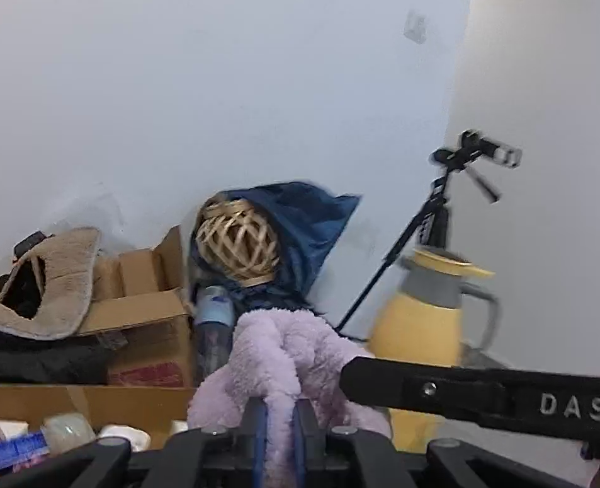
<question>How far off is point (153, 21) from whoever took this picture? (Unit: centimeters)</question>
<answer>94.5 centimeters</answer>
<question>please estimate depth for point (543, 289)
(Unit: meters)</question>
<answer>2.058 meters</answer>
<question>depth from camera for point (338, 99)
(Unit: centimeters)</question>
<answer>126.0 centimeters</answer>
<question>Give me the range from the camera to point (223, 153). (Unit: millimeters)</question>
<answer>1125 millimeters</answer>
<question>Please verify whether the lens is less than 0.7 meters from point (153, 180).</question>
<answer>No</answer>
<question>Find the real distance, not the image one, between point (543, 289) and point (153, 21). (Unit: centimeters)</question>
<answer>199.8 centimeters</answer>
